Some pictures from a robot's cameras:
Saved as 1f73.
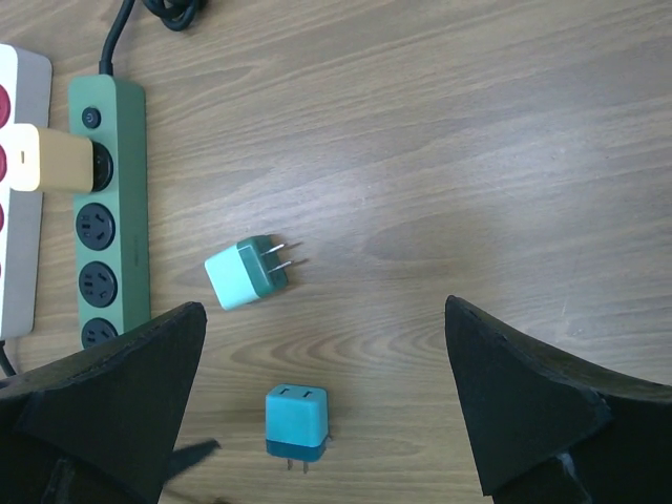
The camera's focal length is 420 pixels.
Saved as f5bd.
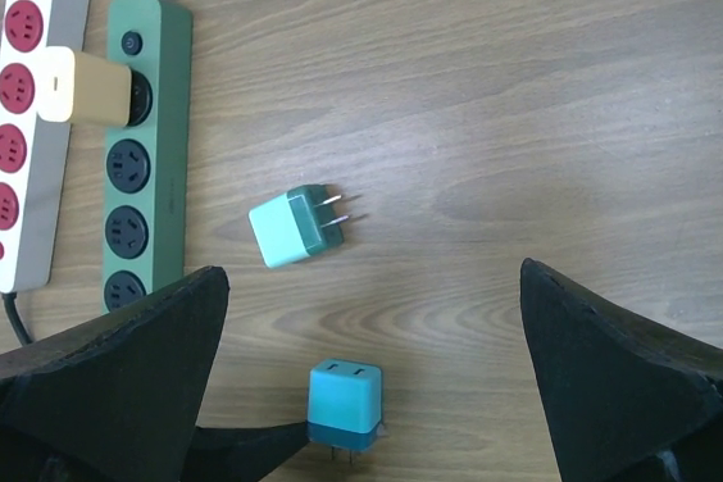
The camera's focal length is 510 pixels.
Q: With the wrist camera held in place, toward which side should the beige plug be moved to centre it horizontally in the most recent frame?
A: right
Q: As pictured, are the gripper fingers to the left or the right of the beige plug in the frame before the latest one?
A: right
